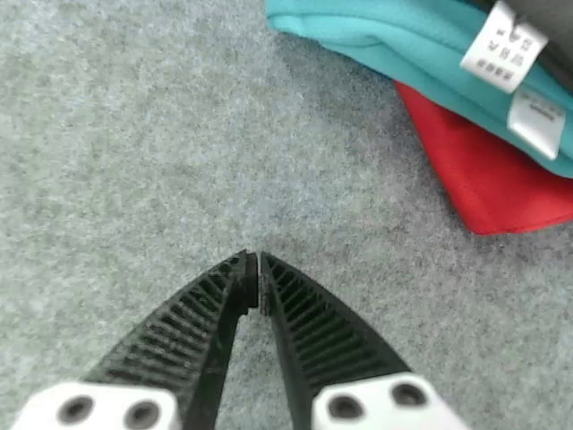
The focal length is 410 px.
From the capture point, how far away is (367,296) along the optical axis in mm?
140

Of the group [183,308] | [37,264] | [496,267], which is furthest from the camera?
[496,267]

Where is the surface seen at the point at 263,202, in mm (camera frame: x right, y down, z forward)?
(-6, -3, 136)

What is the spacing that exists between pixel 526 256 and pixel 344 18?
0.352 feet

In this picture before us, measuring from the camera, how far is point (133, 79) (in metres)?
0.132

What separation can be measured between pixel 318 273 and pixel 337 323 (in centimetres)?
4.3

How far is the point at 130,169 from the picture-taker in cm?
13.1

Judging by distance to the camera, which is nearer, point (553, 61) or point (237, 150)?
point (553, 61)

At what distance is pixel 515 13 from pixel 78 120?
12.6cm

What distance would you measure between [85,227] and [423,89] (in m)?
0.112

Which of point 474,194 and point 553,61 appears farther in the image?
point 474,194

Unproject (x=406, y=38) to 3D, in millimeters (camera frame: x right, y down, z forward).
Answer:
(32, -44, 105)

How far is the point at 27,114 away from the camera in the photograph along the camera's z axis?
0.418ft

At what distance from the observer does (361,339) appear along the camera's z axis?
0.294 ft

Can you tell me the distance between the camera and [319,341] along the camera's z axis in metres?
0.090

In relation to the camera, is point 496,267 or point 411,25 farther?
point 496,267

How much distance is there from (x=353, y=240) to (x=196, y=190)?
0.183 ft

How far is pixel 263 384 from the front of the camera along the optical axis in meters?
0.133

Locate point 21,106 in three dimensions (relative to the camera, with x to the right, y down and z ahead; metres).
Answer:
(-0.081, -0.033, 0.127)

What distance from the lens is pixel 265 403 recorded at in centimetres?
13.3

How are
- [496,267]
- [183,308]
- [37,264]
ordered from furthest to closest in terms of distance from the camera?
[496,267] → [37,264] → [183,308]

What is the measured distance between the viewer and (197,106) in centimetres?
13.5

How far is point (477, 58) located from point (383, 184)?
0.051 metres
